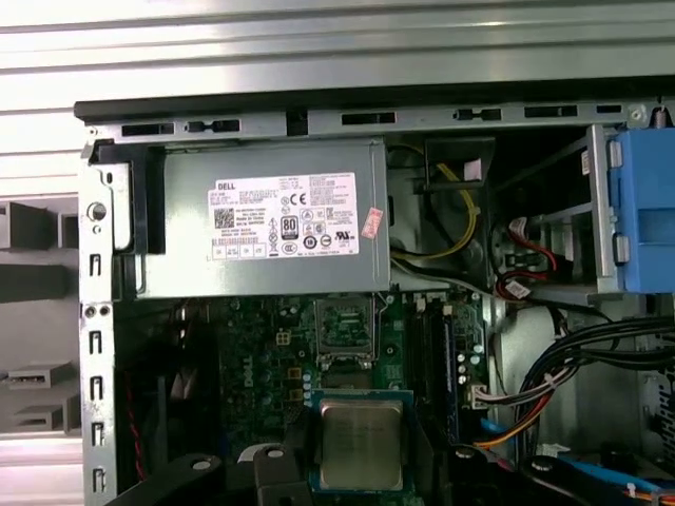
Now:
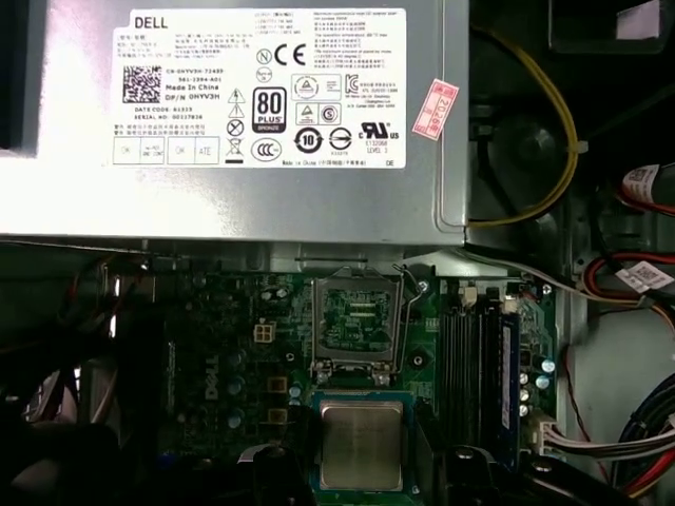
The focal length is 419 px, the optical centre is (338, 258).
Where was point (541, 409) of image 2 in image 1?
[477, 378]
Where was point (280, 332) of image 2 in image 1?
[293, 337]
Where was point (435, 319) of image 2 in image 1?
[400, 321]
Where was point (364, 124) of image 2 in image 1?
[337, 233]
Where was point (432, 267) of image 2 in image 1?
[397, 284]
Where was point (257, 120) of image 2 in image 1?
[284, 233]
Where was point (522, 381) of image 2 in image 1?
[461, 359]
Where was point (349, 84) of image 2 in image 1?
[328, 213]
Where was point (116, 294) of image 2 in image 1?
[183, 318]
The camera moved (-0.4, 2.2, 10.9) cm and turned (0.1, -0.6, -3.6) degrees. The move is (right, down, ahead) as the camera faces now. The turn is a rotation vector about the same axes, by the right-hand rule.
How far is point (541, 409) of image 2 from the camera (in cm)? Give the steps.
Same point in image 1: (477, 378)
Lens distortion: small
With the camera's turn undone = (477, 378) rotated by (-0.1, 0.6, 3.6) degrees = (474, 388)
Disparity in x = 474 − 541 = -67 px
Pixels from centre = 474 − 338 = 136 px
Depth = (focal length × move right − pixels from centre × move ahead) ÷ disparity = (419 × (-0.4) − 136 × 10.9) ÷ (-67) = (-167.6 − 1482.4) ÷ (-67) = -1650 ÷ (-67) = 24.6 cm
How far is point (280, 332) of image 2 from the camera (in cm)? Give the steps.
Same point in image 1: (293, 337)
Lens distortion: small
With the camera's turn undone = (293, 337) rotated by (-0.1, 0.6, 3.6) degrees = (293, 335)
Disparity in x = 293 − 280 = 13 px
Pixels from centre = 293 − 338 = -45 px
Depth = (focal length × move right − pixels from centre × move ahead) ÷ disparity = (419 × (-0.4) − (-45) × 10.9) ÷ 13 = (-167.6 − (-490.5)) ÷ 13 = 322.9 ÷ 13 = 24.8 cm
